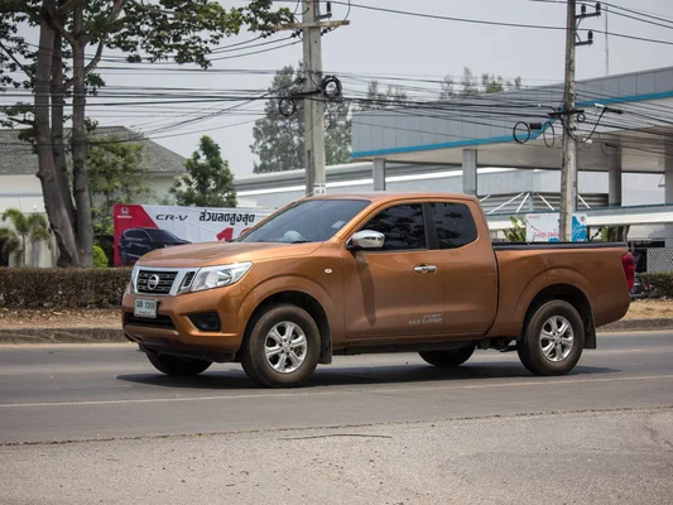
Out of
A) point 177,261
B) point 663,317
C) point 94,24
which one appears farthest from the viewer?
point 94,24

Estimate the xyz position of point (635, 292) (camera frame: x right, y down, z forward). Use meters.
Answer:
(7.37, 0.98, 26.77)

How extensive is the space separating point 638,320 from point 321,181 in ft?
25.0

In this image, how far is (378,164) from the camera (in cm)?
5200

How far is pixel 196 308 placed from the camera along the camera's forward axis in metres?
9.58

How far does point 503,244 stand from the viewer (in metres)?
11.7

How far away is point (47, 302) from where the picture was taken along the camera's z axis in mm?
18169

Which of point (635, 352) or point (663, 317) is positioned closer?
point (635, 352)

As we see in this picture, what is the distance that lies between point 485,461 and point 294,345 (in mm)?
3407

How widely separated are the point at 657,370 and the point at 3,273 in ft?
34.5

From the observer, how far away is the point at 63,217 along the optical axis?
2706 cm

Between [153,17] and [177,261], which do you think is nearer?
[177,261]

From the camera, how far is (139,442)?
707 centimetres

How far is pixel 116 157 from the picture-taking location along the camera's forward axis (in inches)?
2229

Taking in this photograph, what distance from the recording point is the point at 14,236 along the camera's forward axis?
45180mm

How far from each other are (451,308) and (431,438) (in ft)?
11.7

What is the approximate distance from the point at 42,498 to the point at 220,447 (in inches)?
61.7

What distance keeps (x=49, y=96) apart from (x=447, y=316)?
65.0 feet

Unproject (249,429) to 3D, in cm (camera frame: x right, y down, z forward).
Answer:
(-62, 125, 768)

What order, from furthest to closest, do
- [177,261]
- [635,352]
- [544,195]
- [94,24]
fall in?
[544,195], [94,24], [635,352], [177,261]

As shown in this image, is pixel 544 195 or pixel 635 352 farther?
pixel 544 195

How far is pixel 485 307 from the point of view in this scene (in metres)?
11.2

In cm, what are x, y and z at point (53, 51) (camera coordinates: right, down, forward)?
(-734, -523, 2820)
